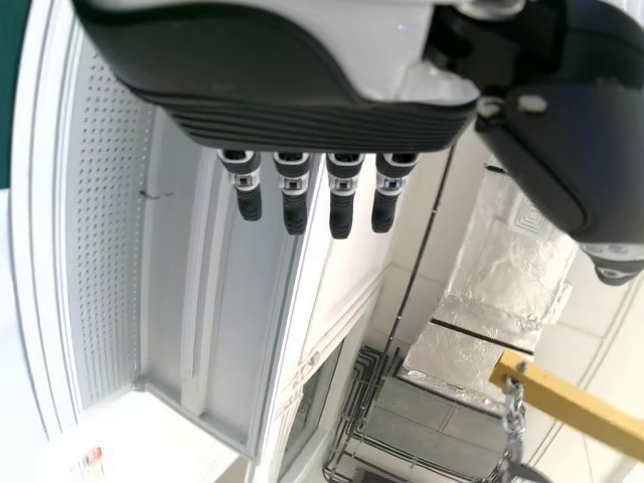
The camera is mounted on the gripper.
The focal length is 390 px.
the point at (x=24, y=286) or the point at (x=151, y=159) in front ... The point at (x=24, y=286).
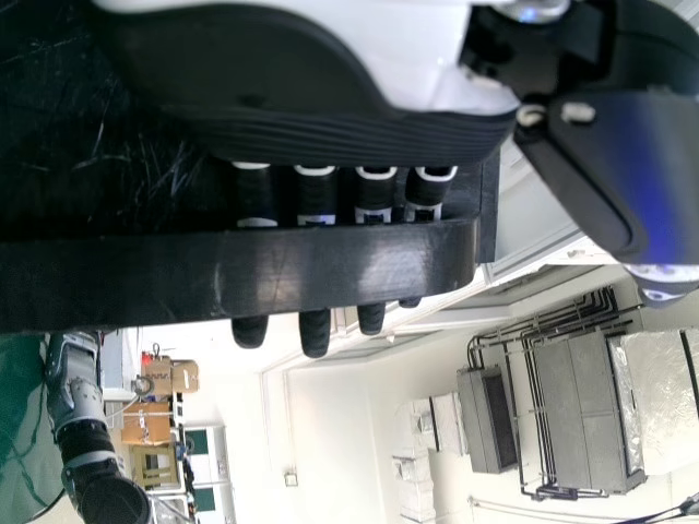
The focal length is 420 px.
the point at (x=627, y=367) or the point at (x=185, y=371) in front ... The point at (x=627, y=367).
